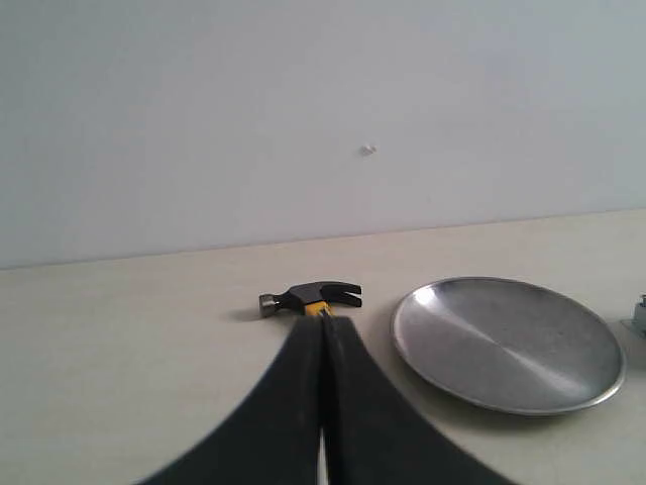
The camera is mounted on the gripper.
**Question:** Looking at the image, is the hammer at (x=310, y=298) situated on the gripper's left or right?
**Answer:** Left.

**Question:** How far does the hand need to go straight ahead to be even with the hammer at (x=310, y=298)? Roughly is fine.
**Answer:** 349 mm.

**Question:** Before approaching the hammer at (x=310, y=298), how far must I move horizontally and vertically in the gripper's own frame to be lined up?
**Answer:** 13 mm left, then 183 mm down.

